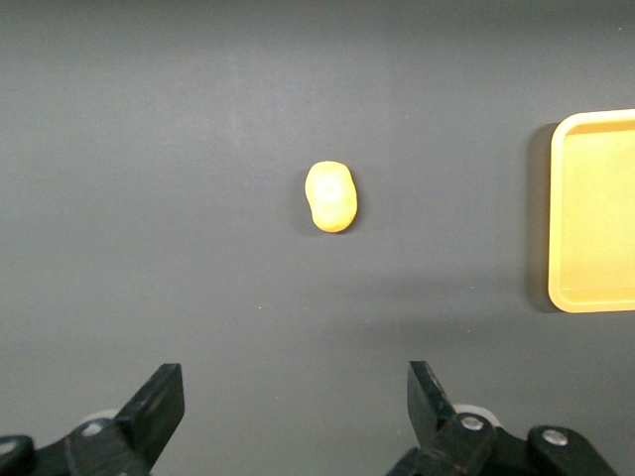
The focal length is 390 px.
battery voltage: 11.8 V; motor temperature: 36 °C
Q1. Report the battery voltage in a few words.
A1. 11.8 V

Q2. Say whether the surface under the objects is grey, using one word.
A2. Yes

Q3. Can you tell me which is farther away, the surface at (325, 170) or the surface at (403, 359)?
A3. The surface at (403, 359)

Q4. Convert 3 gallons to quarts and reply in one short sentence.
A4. 3 gallons is 12 quarts.

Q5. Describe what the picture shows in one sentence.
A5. A small, lumpy yellow object lies on a plain grey surface near a yellow tray, with black gripper fingers at the bottom of the view.

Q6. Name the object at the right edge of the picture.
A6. A yellow tray

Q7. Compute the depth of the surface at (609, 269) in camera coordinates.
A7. 53.0 cm

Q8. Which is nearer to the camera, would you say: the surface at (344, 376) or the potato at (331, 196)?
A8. The potato at (331, 196)

